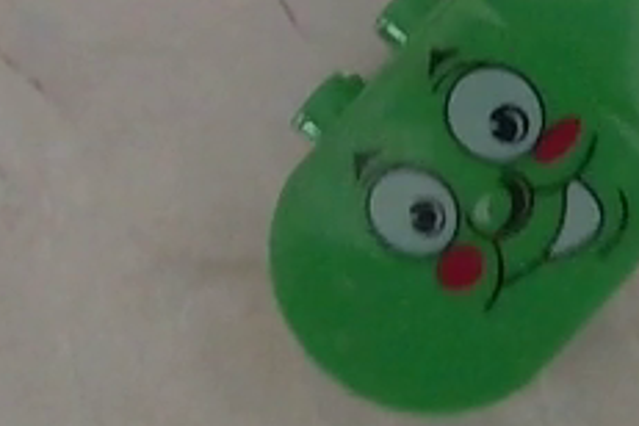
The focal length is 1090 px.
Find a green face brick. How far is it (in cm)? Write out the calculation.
Position in the image: (502, 175)
Opposite edges: (383, 64), (621, 283)
Size in pixels = sqrt((621 - 383)^2 + (283 - 64)^2) = 323 px
Physical size ≈ 3.8 cm
Depth = focal length * physical size / size in pixels = 1090 * 3.8 / 323 = 12.8 cm
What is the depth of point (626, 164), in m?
0.125
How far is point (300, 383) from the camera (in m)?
0.164
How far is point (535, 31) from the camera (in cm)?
12.7
